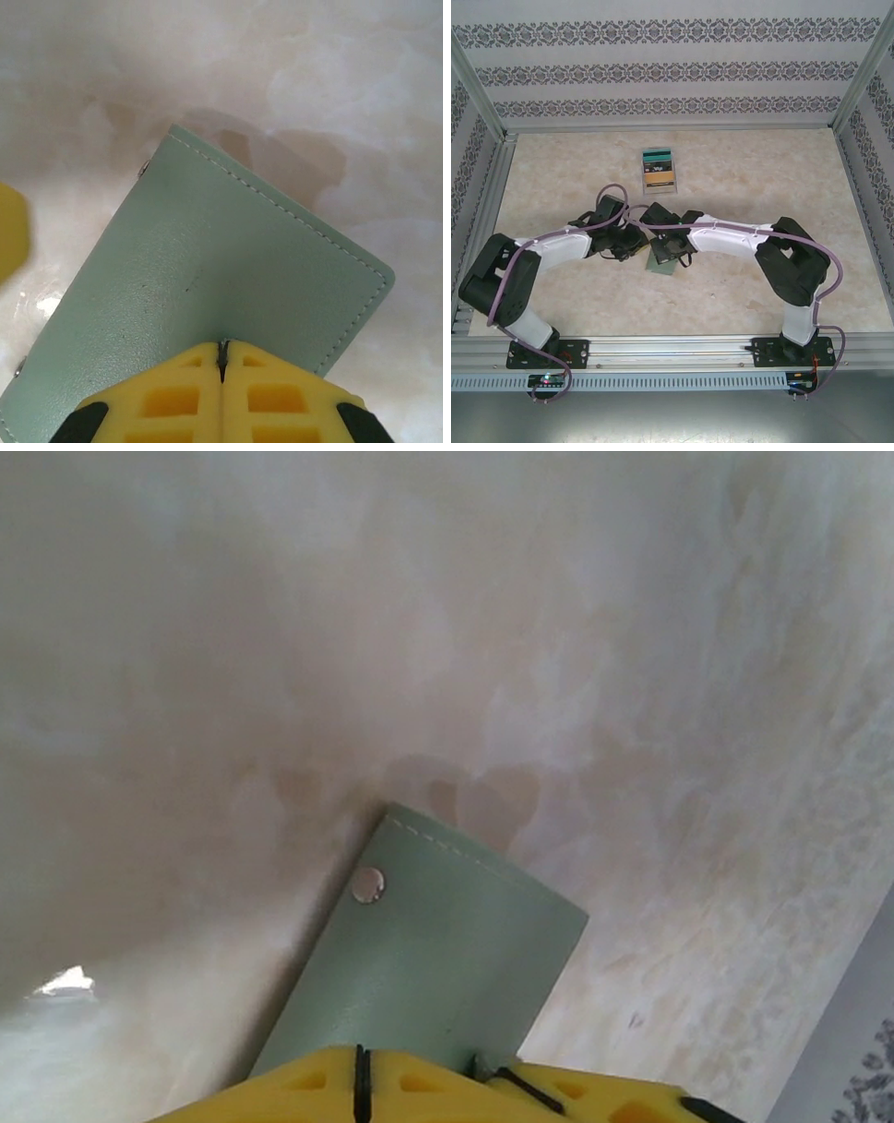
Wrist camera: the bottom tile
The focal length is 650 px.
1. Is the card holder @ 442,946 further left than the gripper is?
Nope
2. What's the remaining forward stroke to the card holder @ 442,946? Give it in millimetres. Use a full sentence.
The axial distance from the jaws to the card holder @ 442,946 is 33 mm.
